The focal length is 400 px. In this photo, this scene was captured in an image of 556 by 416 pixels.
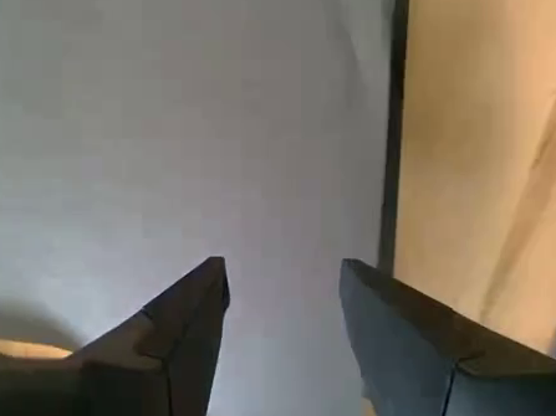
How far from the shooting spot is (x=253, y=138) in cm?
18.2

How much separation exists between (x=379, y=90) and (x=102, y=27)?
0.126 meters

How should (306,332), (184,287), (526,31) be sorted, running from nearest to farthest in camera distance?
(184,287) → (526,31) → (306,332)

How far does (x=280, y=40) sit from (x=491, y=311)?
151mm

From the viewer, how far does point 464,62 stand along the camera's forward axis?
6.07 inches

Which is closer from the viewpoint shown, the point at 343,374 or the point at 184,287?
the point at 184,287

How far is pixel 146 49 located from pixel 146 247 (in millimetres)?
102

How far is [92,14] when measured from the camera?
0.576 feet

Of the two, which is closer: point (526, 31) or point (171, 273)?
point (526, 31)

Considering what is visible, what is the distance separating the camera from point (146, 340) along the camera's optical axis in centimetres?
6.0

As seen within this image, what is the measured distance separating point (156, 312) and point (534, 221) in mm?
161

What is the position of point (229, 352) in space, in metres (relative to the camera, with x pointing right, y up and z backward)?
(-0.028, -0.083, -0.229)

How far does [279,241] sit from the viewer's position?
0.198 meters

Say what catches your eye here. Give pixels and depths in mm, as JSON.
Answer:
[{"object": "dark grey sheet", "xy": [118, 142], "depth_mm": 196}]

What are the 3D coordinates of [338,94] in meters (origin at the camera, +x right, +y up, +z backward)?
(0.025, 0.047, -0.168)

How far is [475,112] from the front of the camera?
0.524 ft

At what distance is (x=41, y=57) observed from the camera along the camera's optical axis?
0.188 m

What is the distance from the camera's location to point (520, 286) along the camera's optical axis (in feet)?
0.596
